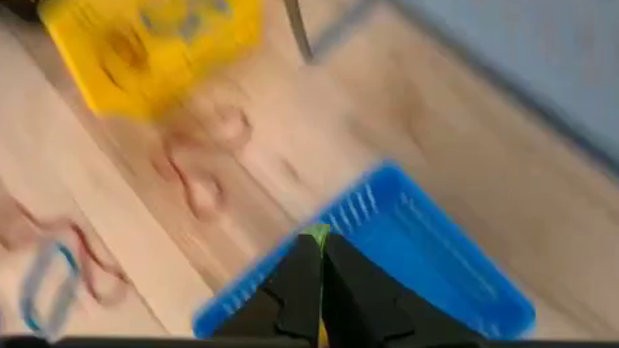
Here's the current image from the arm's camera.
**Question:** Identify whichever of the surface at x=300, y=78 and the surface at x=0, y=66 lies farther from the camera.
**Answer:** The surface at x=0, y=66.

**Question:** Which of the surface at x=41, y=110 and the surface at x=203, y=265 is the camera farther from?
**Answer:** The surface at x=41, y=110.

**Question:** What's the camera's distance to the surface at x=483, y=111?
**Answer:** 31.4 centimeters.

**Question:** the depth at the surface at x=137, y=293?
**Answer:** 31.5 centimeters.

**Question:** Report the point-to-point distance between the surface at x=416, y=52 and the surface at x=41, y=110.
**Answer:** 33.4 centimeters.

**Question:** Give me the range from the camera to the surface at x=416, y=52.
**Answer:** 33.5 centimeters.

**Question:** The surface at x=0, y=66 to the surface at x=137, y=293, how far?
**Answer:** 27.8 centimeters.

